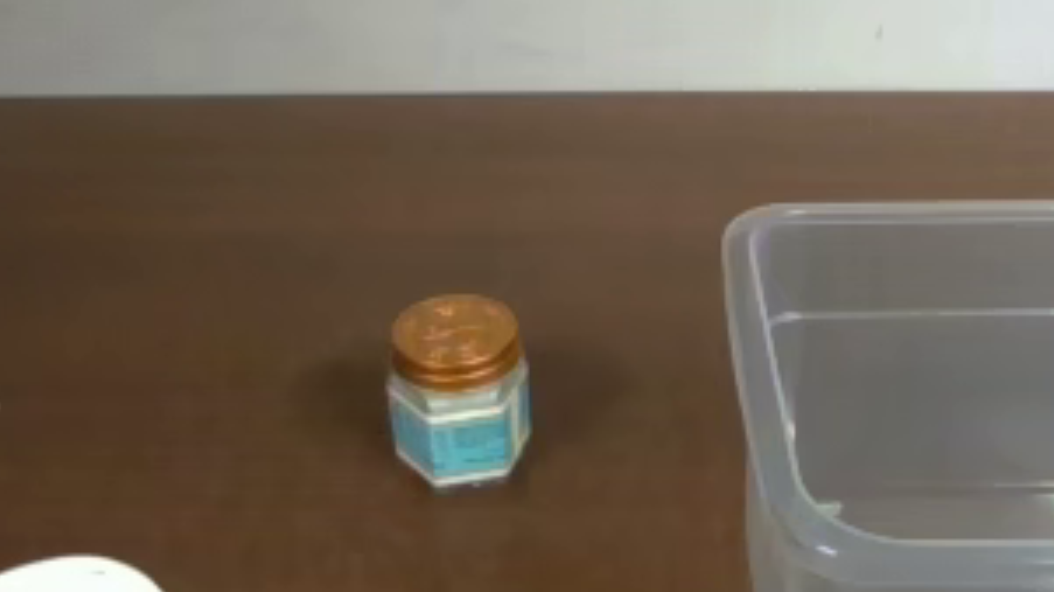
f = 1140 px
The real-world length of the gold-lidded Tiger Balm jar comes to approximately 6 centimeters.
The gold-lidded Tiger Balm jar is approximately 4 centimeters in width.
